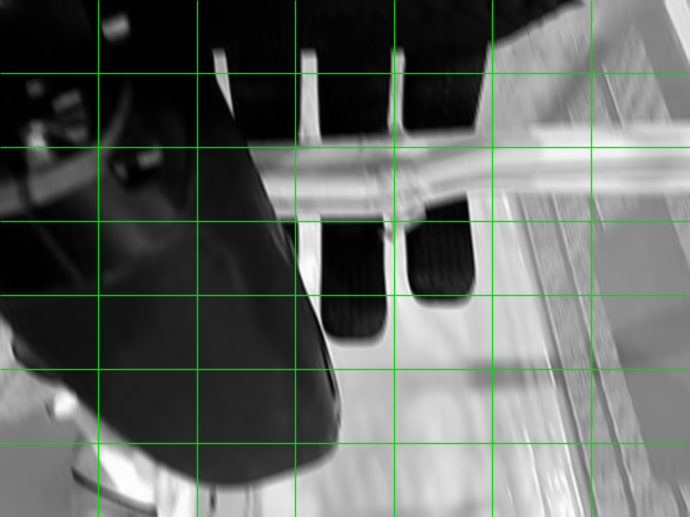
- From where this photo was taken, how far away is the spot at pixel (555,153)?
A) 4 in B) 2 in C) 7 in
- A
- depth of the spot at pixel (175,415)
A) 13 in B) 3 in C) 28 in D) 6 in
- B
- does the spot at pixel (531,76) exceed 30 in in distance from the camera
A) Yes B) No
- B
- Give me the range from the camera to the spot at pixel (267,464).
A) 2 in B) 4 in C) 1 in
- B
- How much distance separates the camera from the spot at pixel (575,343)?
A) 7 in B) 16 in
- B
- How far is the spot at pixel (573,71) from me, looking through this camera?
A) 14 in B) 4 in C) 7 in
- A
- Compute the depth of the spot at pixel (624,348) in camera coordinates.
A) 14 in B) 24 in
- A
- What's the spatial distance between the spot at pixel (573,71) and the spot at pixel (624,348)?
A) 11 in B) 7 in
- B
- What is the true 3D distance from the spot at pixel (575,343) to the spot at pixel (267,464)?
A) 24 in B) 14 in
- B
